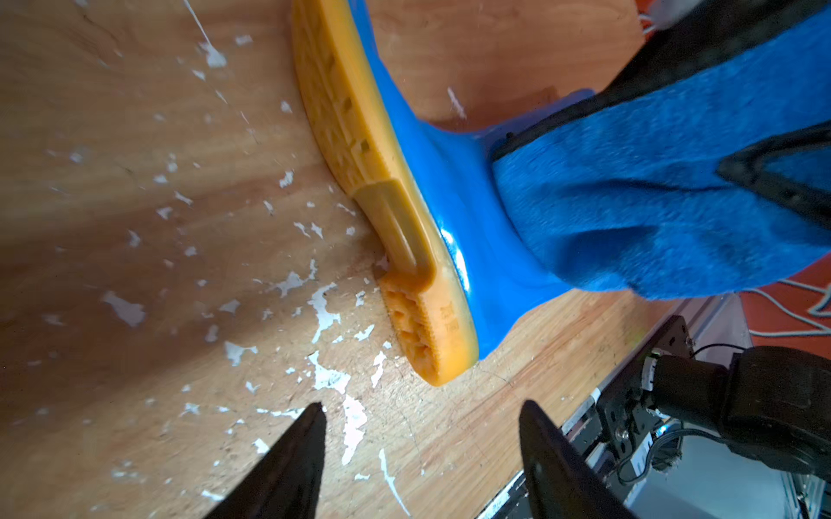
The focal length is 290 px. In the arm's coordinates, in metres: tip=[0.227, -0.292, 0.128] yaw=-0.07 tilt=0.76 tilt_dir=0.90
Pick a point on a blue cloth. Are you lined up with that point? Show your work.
Blue cloth: pixel (624, 211)
Going straight down, the gripper lands at: (340, 355)
Error right in the picture ≈ 0.128 m
Error up in the picture ≈ 0.079 m
Picture right, in the arm's axes = (cos(yaw), sin(yaw)) = (cos(-0.07), sin(-0.07)) = (0.998, -0.070)
Picture up, in the arm's axes = (-sin(yaw), cos(yaw)) = (0.070, 0.998)
Move = error right × picture right + error up × picture up = 0.128 × (0.998, -0.070) + 0.079 × (0.070, 0.998) = (0.133, 0.070) m
Goal = tip + move = (0.227, -0.292) + (0.133, 0.070) = (0.360, -0.222) m
Distance to move = √(0.133² + 0.070²) = 0.150 m
Lined up (within 0.02 m)? 0.150 ≥ 0.02, so no
